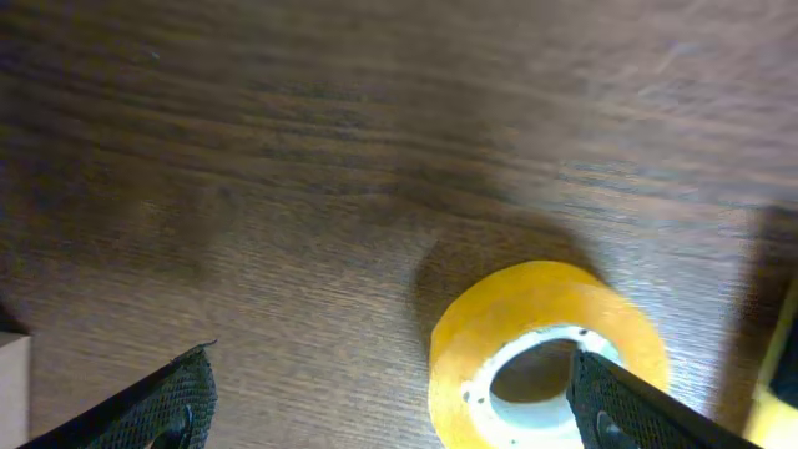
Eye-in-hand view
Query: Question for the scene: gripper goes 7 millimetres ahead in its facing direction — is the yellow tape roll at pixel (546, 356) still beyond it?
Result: Yes
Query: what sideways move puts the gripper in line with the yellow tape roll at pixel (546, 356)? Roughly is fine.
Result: 43 millimetres to the right
